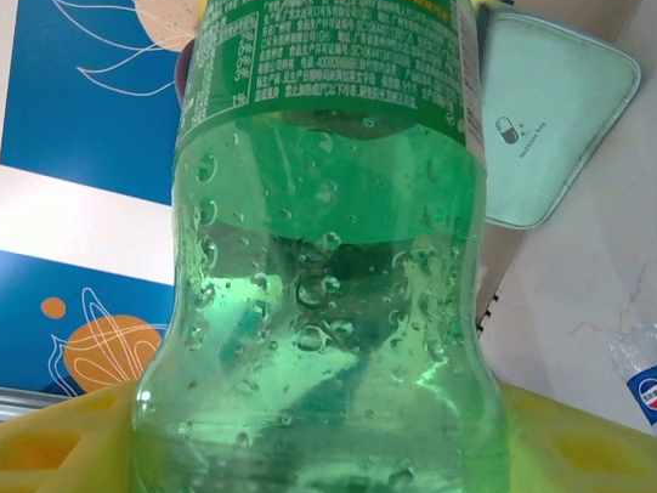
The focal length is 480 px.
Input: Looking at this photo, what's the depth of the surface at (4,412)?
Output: about 71.1 cm
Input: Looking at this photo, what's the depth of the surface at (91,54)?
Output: about 58.0 cm
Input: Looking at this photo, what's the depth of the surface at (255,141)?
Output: about 7.7 cm
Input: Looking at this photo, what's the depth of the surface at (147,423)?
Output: about 7.3 cm
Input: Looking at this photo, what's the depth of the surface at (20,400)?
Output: about 72.9 cm
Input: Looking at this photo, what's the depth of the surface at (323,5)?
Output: about 8.1 cm
